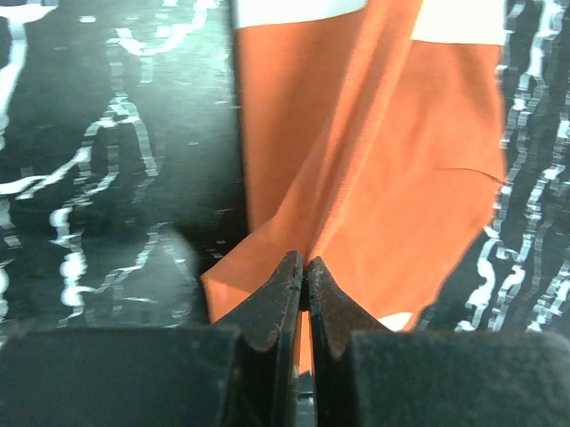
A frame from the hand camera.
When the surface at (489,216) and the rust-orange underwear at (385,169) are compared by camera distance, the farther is the surface at (489,216).
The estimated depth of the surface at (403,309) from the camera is 11.5 inches.
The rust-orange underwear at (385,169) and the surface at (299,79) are 3.3 inches apart.
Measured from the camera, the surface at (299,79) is 8.5 inches away.
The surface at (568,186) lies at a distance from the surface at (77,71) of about 15.6 inches.
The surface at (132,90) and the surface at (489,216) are 10.7 inches apart.
